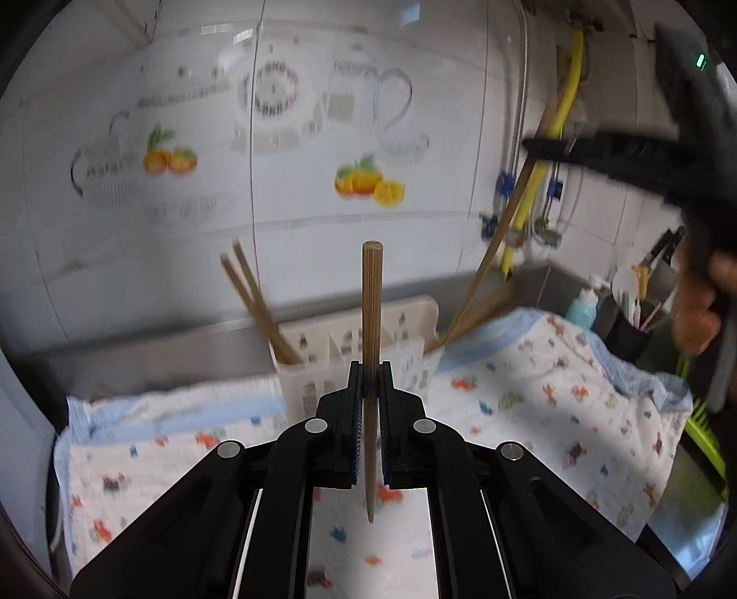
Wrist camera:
Which one's nearer, the white caddy at pixel <406, 323> or the chopstick at pixel <371, 300>? Answer in a sentence.
Answer:
Comparing the white caddy at pixel <406, 323> with the chopstick at pixel <371, 300>, the nearer to the camera is the chopstick.
Figure out whether the patterned cloth at pixel <553, 369> or the spot at <304, 290> is nearer the camera. Answer in a sentence.
Answer:
Between the spot at <304, 290> and the patterned cloth at pixel <553, 369>, the one that comes first in depth is the spot at <304, 290>.
Distance of the spot at <453, 264> from the lens? Round it. Answer in a sentence.
Answer:
From the lens, the spot at <453, 264> is about 48 cm away.
